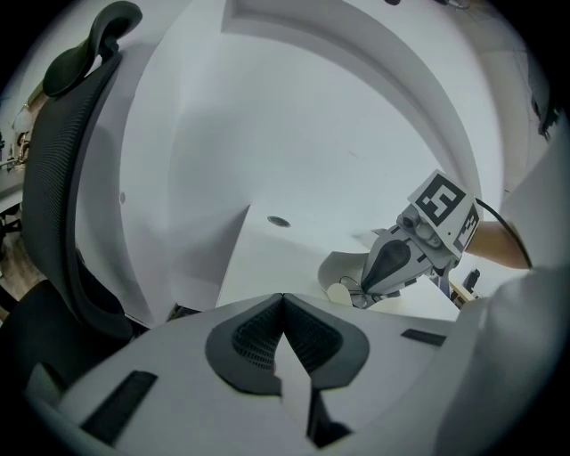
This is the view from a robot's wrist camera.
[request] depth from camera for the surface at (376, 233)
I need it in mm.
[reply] 440 mm
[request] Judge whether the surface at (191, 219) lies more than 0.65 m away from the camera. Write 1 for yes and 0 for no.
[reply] 0
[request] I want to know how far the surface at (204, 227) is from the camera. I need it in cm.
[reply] 43.2 cm
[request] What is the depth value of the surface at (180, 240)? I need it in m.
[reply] 0.442 m
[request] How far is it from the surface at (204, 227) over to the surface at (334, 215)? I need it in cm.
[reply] 46.4 cm
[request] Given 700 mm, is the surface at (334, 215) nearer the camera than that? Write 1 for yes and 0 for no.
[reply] 1
